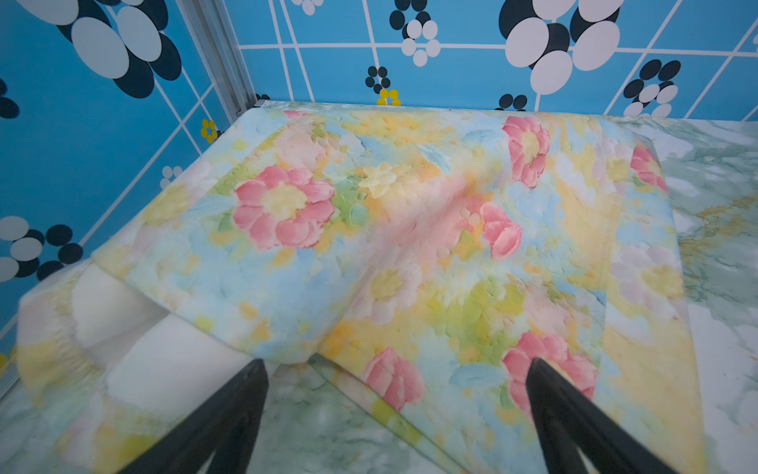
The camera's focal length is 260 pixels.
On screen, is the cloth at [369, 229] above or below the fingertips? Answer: above
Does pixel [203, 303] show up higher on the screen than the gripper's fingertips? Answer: yes
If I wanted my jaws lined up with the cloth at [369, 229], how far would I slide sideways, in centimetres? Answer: 1.2 centimetres left
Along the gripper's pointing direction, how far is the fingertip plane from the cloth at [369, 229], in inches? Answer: about 2.6 inches
